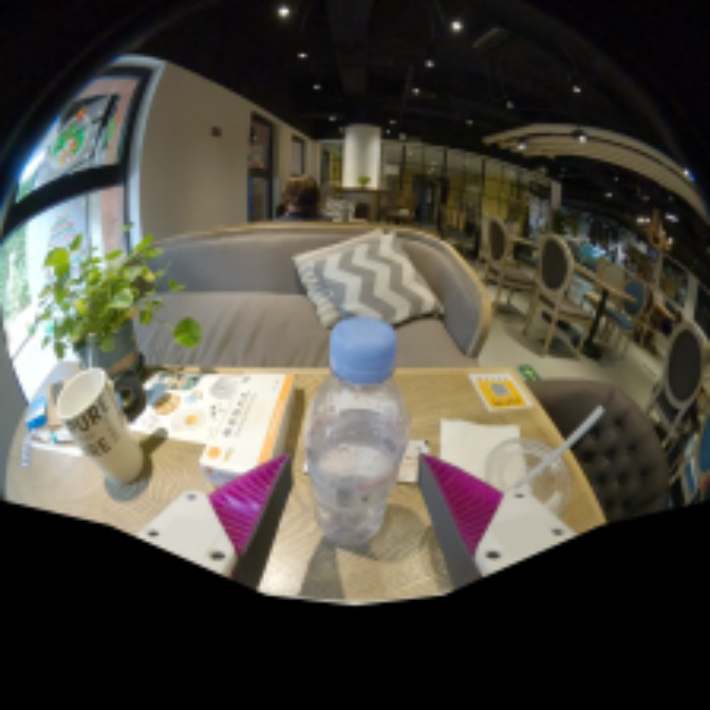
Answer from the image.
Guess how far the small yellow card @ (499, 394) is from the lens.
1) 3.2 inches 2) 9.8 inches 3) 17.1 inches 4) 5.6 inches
3
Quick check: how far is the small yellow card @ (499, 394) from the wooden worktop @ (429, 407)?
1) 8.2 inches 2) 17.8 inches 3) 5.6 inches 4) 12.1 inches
3
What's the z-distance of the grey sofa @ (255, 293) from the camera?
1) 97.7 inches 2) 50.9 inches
2
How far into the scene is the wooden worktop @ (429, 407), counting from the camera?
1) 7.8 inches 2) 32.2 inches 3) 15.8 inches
3
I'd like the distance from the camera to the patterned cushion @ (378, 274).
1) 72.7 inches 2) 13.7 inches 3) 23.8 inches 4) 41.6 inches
4
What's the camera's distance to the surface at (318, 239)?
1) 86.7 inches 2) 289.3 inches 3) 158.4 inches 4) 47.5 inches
4
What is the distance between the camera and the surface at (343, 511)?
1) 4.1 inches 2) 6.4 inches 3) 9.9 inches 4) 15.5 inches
2
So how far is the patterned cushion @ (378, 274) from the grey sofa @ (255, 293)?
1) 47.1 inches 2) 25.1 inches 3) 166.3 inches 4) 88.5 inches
2
